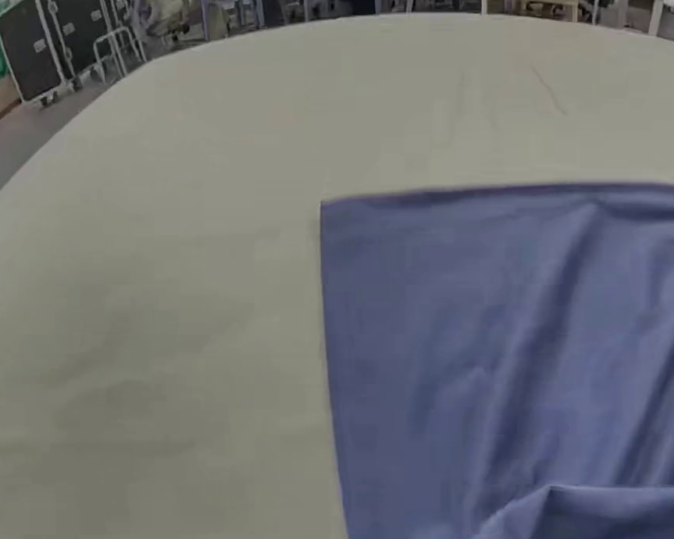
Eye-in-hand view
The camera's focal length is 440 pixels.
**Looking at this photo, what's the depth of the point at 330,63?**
80.0 centimetres

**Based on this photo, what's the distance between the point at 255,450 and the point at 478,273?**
20.0 centimetres

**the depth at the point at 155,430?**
28.2 centimetres

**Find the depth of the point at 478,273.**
32.1 centimetres

